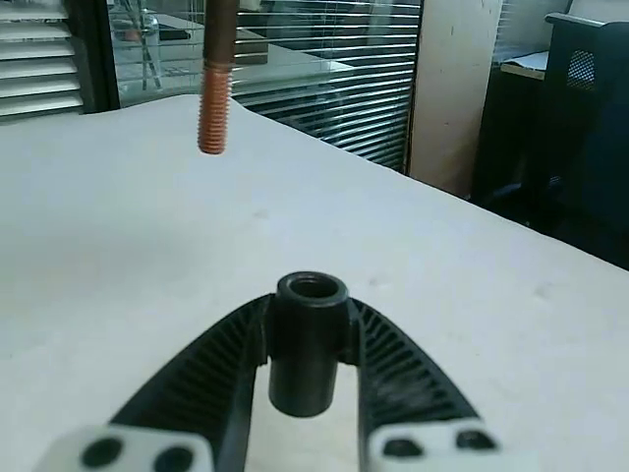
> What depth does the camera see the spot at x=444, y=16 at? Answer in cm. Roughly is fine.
127 cm.
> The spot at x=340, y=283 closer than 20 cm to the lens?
Yep.
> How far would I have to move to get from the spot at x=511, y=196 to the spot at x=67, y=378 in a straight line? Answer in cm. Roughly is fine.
71 cm.
